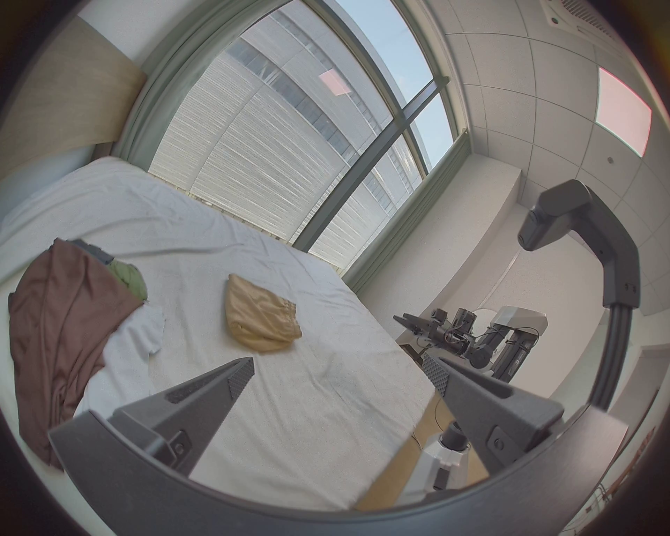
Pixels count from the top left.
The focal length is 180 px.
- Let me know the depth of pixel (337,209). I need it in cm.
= 158.9
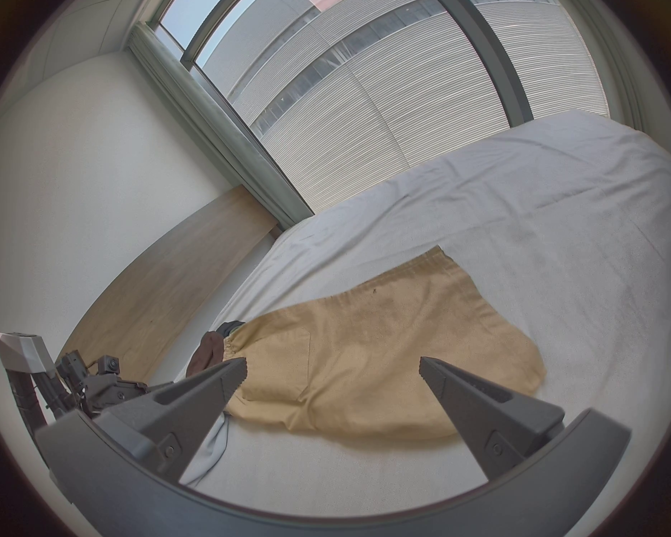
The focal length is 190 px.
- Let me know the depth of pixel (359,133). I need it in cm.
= 88.2
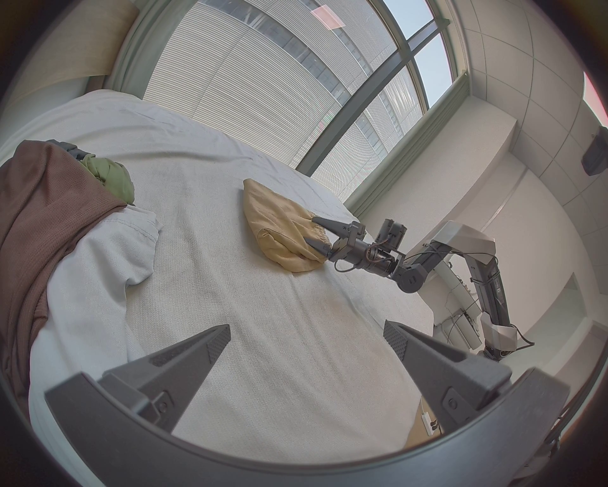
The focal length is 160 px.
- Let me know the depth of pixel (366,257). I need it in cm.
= 34.2
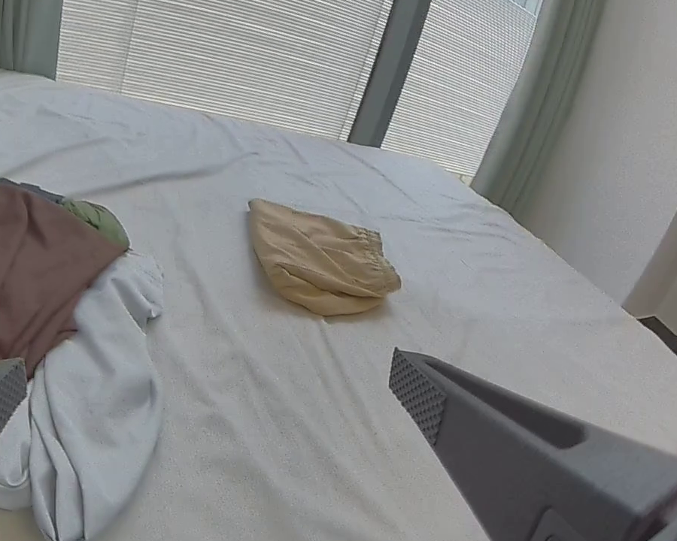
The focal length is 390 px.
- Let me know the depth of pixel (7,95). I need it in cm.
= 70.6
